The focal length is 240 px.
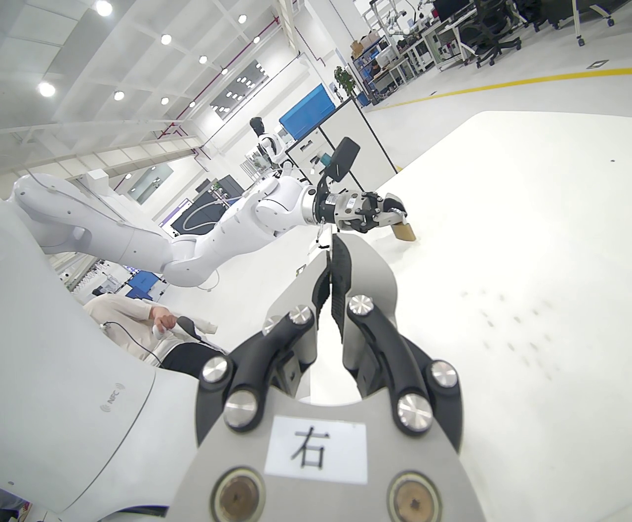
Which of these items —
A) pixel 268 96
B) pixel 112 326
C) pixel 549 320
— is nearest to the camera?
pixel 549 320

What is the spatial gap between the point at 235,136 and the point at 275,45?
93.63 inches

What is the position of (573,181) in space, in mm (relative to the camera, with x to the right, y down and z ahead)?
(333, -90, 290)

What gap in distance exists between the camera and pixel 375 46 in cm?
518.8

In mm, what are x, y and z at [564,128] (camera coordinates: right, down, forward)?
(402, -199, 360)

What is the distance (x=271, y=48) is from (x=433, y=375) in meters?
7.55

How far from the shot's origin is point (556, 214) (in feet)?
0.92

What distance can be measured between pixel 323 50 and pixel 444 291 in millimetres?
7298

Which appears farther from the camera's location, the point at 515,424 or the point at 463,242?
the point at 463,242

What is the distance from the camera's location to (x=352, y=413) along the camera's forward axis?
6.9cm

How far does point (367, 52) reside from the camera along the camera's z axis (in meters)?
5.25

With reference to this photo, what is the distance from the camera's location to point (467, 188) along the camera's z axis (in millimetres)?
429

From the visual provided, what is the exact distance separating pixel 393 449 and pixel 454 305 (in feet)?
0.92

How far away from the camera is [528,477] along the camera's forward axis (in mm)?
160

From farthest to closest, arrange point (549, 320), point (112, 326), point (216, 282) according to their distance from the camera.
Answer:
point (216, 282), point (112, 326), point (549, 320)

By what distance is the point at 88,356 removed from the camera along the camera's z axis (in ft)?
1.00

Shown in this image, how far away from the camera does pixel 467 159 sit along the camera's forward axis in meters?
0.49

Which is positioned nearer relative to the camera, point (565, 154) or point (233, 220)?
point (565, 154)

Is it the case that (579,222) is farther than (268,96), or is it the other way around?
(268,96)

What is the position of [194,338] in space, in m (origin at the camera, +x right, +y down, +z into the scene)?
(-0.769, 0.544, 1.420)

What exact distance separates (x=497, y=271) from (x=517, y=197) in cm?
13.4

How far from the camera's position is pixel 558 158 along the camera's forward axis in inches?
12.93

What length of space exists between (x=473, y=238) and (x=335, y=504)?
0.38 meters
